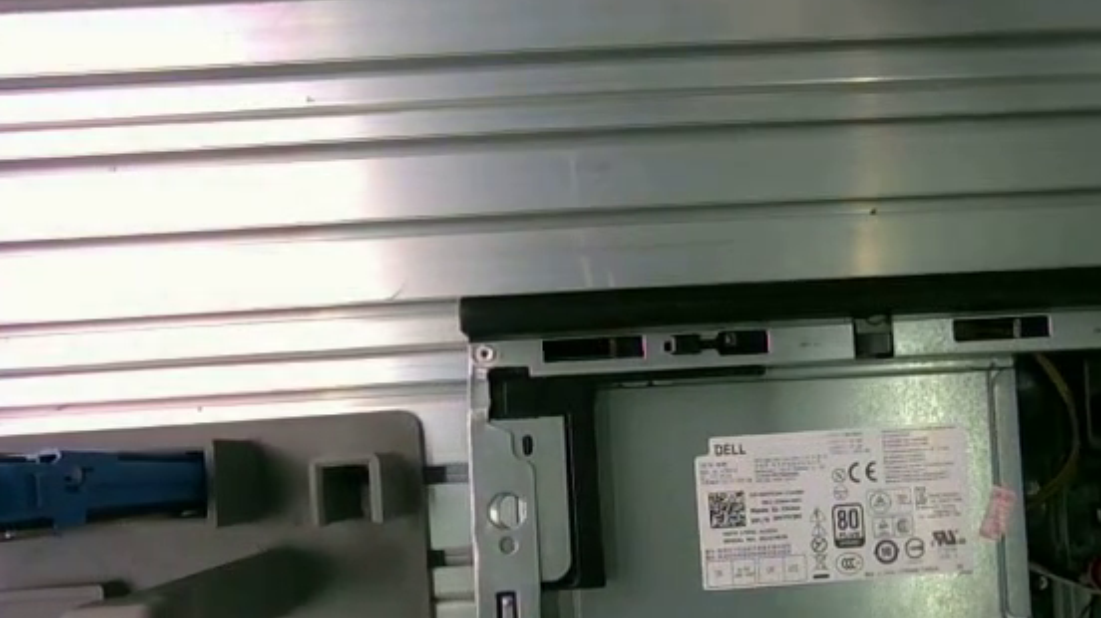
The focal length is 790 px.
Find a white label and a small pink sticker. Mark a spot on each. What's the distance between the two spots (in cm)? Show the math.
White label: pixel (804, 505), depth ≈ 22.1 cm
Small pink sticker: pixel (1004, 499), depth ≈ 22.2 cm
Offset in the image plane ≈ 5.7 cm
Depth offset = 22.2 − 22.1 = 0.1 cm
Distance = √(offset in the image plane² + depth offset²) = √(5.7² + 0.1²) = 5.7 cm
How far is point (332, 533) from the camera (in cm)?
36.9
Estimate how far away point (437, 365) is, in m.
0.38
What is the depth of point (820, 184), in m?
0.38
